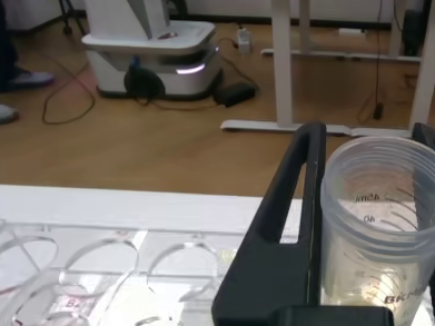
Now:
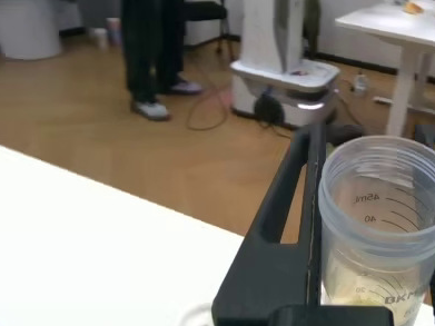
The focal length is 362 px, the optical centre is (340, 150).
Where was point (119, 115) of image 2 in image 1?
out of view
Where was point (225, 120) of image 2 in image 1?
[93, 106]
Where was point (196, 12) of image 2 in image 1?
out of view
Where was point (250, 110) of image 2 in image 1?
[122, 88]
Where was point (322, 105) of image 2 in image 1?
[203, 66]
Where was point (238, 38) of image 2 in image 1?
[84, 9]
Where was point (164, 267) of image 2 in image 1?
out of view
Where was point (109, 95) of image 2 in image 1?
out of view
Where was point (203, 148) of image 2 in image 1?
[72, 142]
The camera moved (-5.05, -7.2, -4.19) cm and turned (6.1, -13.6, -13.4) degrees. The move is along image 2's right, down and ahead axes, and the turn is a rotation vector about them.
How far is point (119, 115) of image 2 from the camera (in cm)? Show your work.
Same point in image 1: out of view, so can't triangulate
Estimated depth ≈ 199.3 cm
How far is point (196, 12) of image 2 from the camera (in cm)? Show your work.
Same point in image 1: out of view, so can't triangulate
Estimated depth ≈ 246.5 cm
